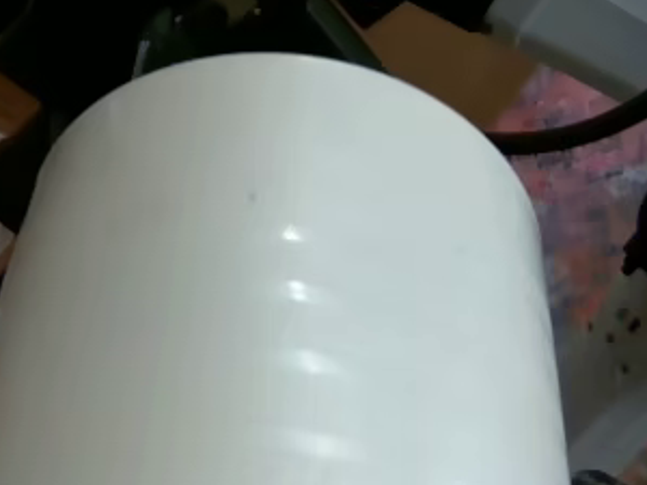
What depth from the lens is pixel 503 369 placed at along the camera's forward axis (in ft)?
0.287

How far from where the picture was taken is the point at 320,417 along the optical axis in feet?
0.228

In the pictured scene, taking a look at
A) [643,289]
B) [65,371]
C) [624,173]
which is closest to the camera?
[65,371]

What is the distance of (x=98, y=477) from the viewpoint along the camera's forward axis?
0.209ft

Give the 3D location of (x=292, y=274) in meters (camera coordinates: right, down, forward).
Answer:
(-0.004, 0.004, 0.076)

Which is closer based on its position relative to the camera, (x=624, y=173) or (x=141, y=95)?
(x=141, y=95)

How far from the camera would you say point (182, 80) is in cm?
8.9

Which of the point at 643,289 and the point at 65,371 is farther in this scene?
the point at 643,289

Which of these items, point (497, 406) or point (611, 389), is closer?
point (497, 406)

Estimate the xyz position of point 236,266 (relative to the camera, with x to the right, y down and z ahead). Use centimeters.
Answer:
(-1.0, 0.3, 7.5)

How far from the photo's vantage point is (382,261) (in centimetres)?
8.3

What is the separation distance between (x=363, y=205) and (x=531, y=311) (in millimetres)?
31

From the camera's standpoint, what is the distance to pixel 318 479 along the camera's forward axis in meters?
0.066

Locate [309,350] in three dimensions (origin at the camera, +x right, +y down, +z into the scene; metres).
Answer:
(-0.002, 0.011, 0.073)

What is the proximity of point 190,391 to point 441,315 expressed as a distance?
0.103ft

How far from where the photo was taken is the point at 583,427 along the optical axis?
1.265 feet

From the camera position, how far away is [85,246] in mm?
81

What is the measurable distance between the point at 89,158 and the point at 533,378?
64 millimetres

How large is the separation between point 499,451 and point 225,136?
0.156 ft

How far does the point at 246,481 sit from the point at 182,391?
11 millimetres

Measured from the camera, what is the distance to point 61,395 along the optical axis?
70 mm

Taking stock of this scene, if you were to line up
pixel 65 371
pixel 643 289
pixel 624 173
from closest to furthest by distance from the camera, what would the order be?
pixel 65 371 → pixel 643 289 → pixel 624 173
